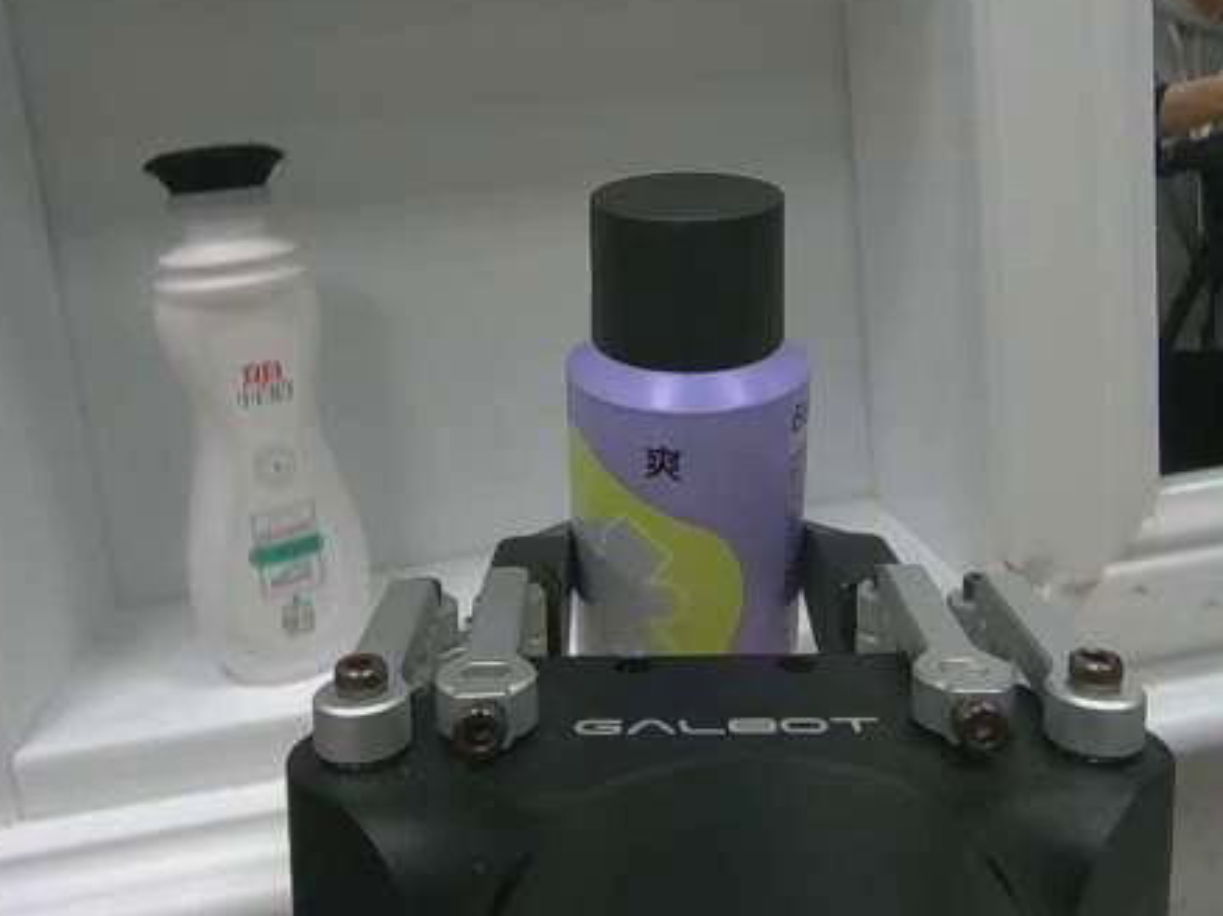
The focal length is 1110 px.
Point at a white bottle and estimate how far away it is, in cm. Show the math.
Position in the image: (249, 423)
Endpoints: (223, 143), (292, 680)
Size in the image = √((292 − 223)² + (680 − 143)²) = 541 px
Physical size ≈ 14.9 cm
Depth = focal length × physical size / size in the image = 1110 × 14.9 / 541 = 30.6 cm
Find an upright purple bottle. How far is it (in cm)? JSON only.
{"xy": [685, 459], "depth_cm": 18.7}
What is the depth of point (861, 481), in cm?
40.5
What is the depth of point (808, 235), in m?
0.391
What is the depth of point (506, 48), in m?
0.363
